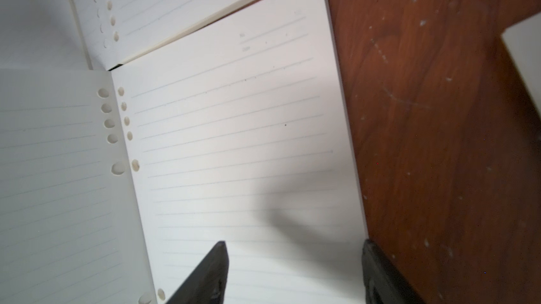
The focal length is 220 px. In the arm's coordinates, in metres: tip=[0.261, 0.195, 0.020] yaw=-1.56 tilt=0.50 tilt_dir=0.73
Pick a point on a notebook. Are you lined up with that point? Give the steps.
Notebook: pixel (170, 154)
Spot straight below the gripper: (309, 240)
Gap right in the picture: about -0.090 m
Gap up in the picture: about 0.034 m
Picture right, in the arm's axes = (cos(yaw), sin(yaw)) = (cos(-1.56), sin(-1.56)) = (0.011, -1.000)
Picture up, in the arm's axes = (-sin(yaw), cos(yaw)) = (1.000, 0.011)
Move = gap right * picture right + gap up * picture up = -0.090 * (0.011, -1.000) + 0.034 * (1.000, 0.011) = (0.033, 0.090) m
Goal = tip + move = (0.261, 0.195) + (0.033, 0.090) = (0.294, 0.285) m
Distance to move = sqrt(0.033^2 + 0.090^2) = 0.096 m
Lined up (within 0.02 m)? 0.096 >= 0.02, so no
